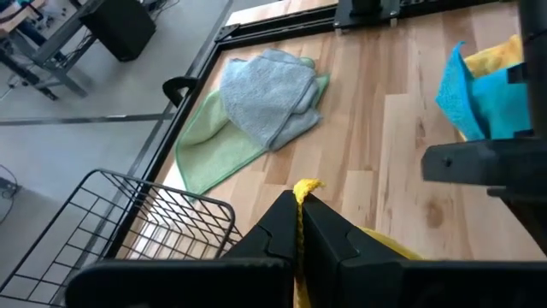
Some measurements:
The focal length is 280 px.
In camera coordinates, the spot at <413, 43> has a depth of 49.9 cm.
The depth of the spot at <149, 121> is 241.0 cm.
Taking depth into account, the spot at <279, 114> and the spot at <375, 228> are 24.3 cm apart.
